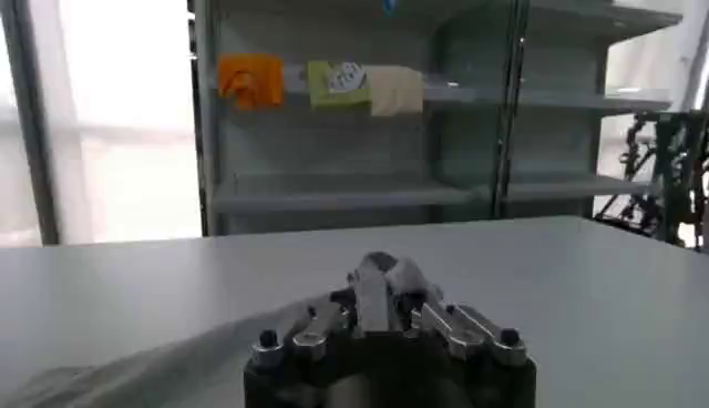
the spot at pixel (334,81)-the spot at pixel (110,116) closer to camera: spot at pixel (334,81)
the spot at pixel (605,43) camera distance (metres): 1.81
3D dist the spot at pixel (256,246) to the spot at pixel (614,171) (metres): 2.20
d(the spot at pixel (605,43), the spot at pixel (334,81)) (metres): 1.55
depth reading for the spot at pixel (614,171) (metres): 2.04
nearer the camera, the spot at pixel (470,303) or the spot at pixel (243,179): spot at pixel (470,303)
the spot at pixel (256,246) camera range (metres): 0.56
